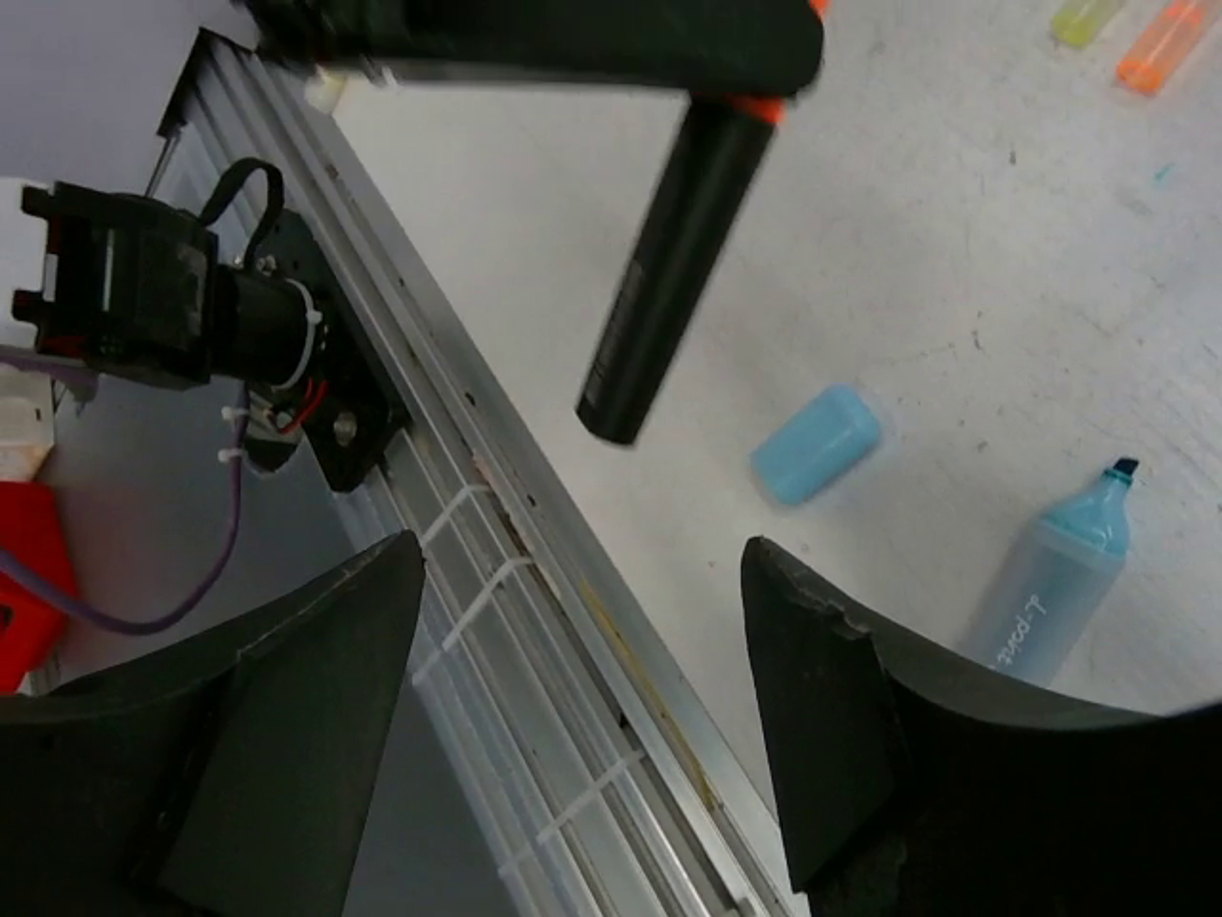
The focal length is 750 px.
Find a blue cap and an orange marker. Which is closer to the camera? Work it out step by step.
Blue cap: at (833, 430), depth ≈ 23.9 cm
Orange marker: at (1169, 39), depth ≈ 20.3 cm
Comparison: 20.3 < 23.9
Closer: orange marker
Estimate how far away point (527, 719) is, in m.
0.336
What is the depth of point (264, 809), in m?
0.084
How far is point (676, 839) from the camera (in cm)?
29.1
